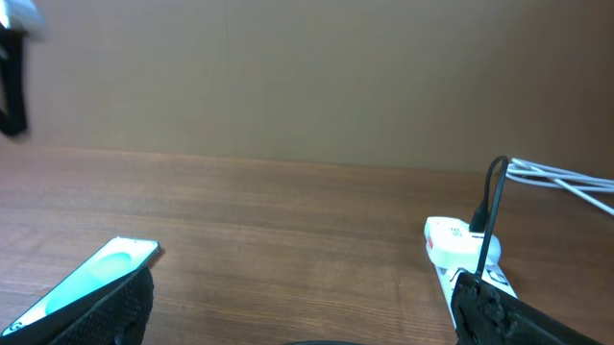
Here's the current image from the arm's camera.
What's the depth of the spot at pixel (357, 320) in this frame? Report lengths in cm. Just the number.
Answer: 30.2
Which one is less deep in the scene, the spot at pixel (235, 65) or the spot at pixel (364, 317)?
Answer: spot at pixel (364, 317)
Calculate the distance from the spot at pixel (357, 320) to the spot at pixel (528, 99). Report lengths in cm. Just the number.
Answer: 49.6
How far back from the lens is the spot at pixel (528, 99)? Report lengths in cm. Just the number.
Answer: 54.4
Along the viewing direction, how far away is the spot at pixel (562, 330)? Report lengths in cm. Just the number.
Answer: 6.2
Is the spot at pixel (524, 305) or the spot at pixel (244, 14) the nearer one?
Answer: spot at pixel (524, 305)
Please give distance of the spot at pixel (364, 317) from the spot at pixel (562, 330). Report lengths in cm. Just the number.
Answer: 26.7
